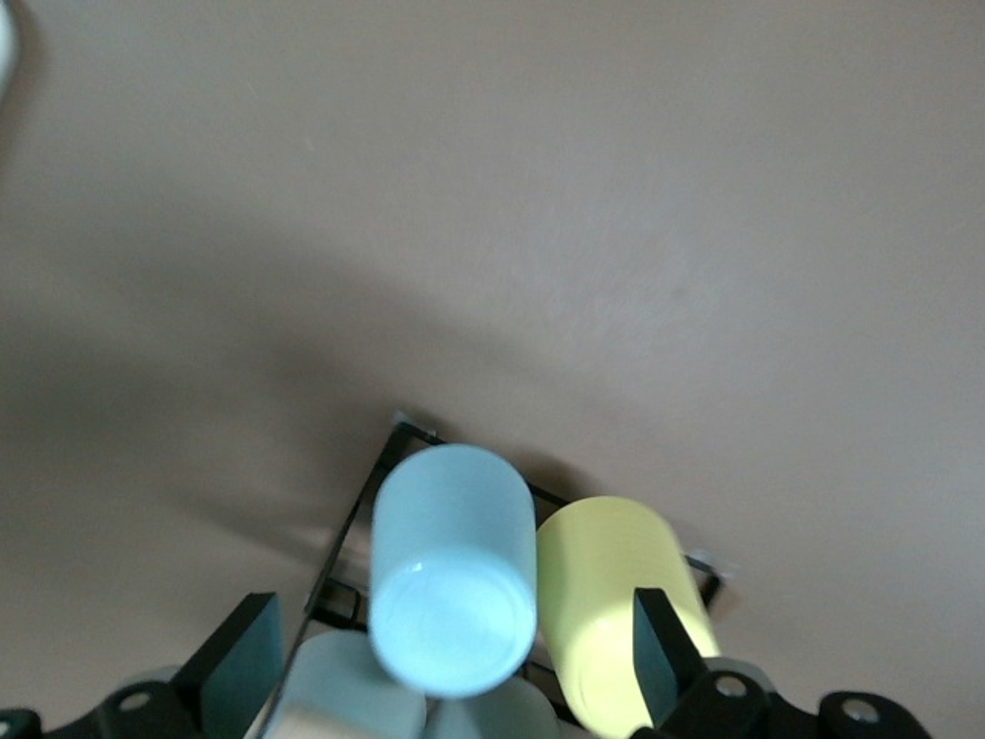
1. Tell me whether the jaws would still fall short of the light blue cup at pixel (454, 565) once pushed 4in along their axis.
No.
